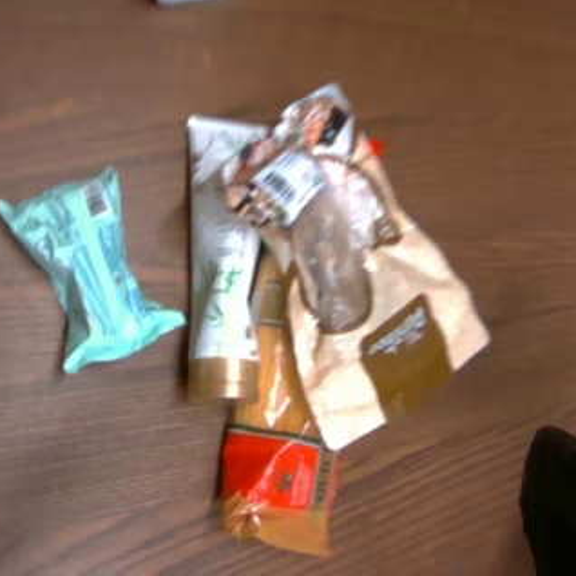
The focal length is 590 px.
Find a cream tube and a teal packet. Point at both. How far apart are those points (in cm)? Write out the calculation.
Cream tube: pixel (225, 240), depth ≈ 40.6 cm
Teal packet: pixel (64, 223), depth ≈ 37.9 cm
Gap across the image ≈ 10.5 cm
Depth gap = 40.6 - 37.9 = 2.7 cm
Distance = √(gap across the image² + depth gap²) = √(10.5² + 2.7²) = 10.8 cm
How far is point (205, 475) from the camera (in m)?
0.41
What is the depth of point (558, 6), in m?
0.65
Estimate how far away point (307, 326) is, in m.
0.40
